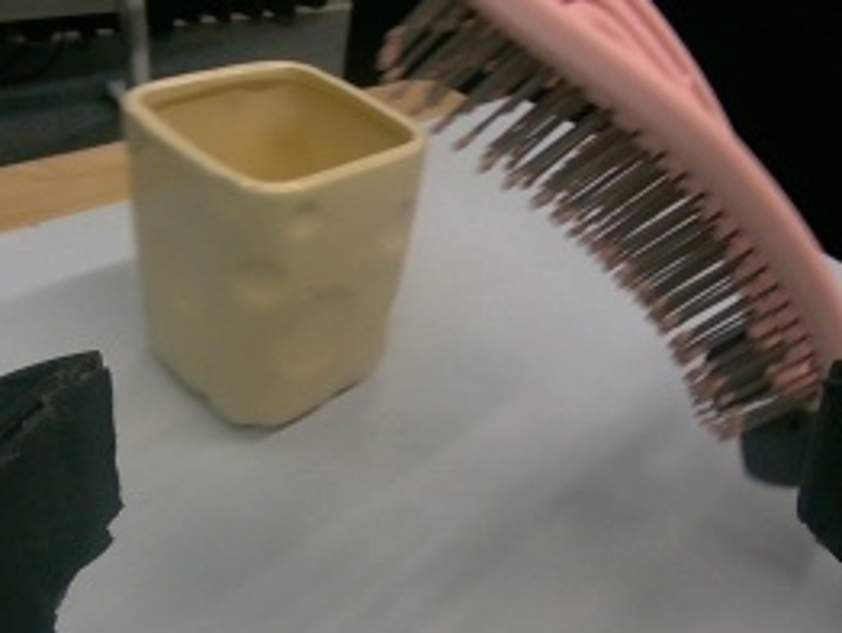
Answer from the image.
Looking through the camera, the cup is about 28.9 cm away.
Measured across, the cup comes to 9.8 cm.
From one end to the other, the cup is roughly 13.7 cm.
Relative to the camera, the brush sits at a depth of 10.2 cm.
